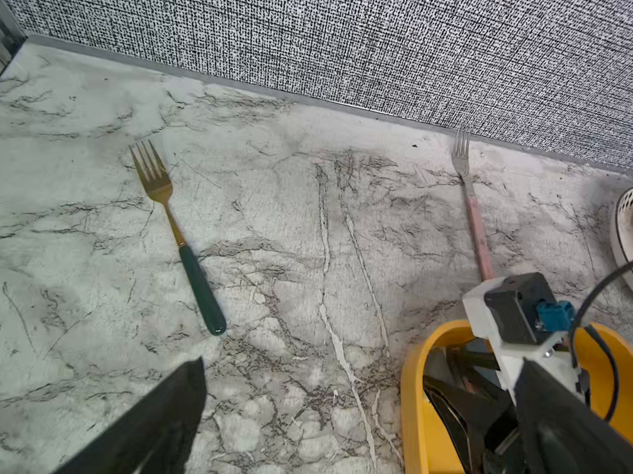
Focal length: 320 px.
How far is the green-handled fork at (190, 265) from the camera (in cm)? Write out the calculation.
Real size: about 19.8 cm
Edges: (140, 143), (219, 334)
Size in the image = sqrt((219 - 140)^2 + (334 - 143)^2) = 207 px
Depth = focal length * real size / size in the image = 320 * 19.8 / 207 = 30.6 cm
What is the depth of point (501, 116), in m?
0.47
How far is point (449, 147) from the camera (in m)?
0.44
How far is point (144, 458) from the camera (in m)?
0.07
